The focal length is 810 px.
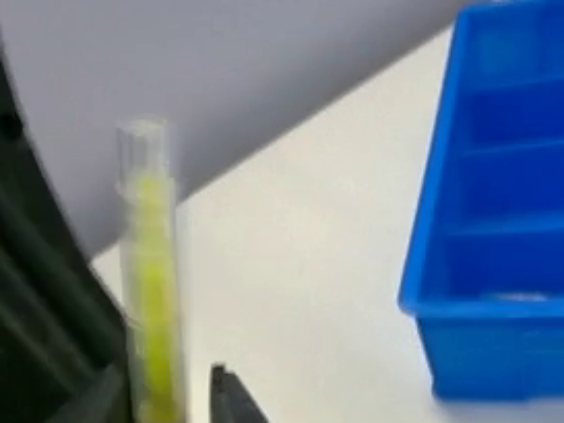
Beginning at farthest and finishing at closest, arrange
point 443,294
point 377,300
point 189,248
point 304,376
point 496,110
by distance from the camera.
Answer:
point 189,248
point 496,110
point 377,300
point 304,376
point 443,294

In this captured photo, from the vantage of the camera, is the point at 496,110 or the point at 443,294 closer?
the point at 443,294

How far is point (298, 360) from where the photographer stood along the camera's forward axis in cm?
55.1

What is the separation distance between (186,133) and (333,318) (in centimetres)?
29.4

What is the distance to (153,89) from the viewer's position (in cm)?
75.3

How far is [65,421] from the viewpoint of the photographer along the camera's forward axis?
0.111m

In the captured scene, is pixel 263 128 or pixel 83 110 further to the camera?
pixel 263 128

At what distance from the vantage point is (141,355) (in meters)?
0.137

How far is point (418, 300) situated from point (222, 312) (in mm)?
205

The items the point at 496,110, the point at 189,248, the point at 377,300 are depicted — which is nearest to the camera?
the point at 377,300

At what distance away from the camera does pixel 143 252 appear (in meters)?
0.130

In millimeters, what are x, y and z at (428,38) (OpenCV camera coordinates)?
(156, -185, 919)

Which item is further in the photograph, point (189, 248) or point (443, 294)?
point (189, 248)

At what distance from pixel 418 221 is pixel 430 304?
0.069m

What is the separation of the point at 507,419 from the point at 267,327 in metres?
0.185

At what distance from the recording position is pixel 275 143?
0.782 m

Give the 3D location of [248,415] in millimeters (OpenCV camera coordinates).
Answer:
(-5, 30, 115)

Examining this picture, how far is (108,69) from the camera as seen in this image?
721 millimetres

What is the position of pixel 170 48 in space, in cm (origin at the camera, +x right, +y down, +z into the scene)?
(-10.3, -14.7, 74.9)

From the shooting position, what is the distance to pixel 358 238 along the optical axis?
24.91 inches

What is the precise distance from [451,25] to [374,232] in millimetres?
385

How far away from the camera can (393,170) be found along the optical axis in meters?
0.690
